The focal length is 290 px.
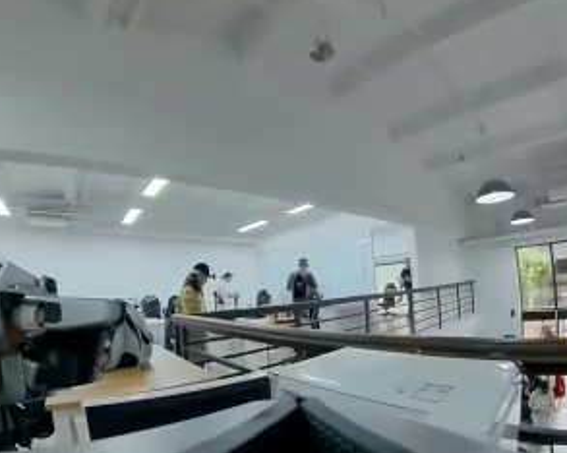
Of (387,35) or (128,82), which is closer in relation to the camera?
(128,82)

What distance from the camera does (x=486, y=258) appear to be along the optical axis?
588.0 cm

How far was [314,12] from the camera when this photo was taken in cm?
261.2

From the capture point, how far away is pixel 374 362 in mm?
593

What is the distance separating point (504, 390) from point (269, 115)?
3391 millimetres

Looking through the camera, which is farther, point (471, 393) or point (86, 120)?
point (86, 120)

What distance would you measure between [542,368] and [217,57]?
355.3cm

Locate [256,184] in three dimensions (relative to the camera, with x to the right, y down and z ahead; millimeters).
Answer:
(-289, -445, 3116)

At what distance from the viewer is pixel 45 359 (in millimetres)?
245

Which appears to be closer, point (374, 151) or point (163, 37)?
point (163, 37)

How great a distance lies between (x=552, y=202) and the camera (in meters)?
4.692

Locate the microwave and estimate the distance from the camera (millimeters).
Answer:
(405, 388), 424 millimeters

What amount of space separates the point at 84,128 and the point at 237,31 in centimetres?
178.7

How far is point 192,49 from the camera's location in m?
2.790

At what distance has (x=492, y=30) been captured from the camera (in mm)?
2575

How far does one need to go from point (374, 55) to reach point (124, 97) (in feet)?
9.183

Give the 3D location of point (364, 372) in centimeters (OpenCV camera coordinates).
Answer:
(16.3, 29.4, 53.1)

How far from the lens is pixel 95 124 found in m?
2.163
